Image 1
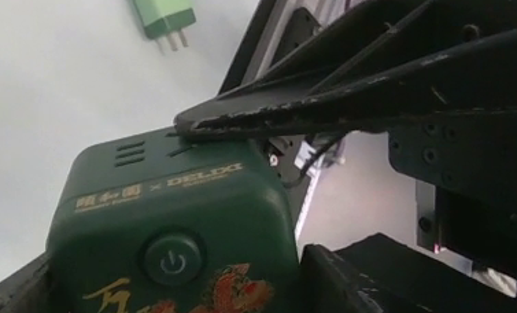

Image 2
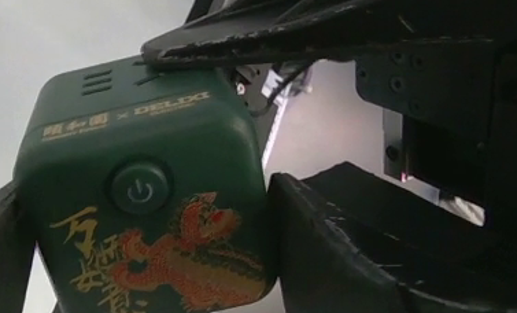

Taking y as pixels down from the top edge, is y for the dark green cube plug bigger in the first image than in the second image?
yes
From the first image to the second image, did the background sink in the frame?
no
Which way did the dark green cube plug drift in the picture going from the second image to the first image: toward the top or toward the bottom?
toward the bottom
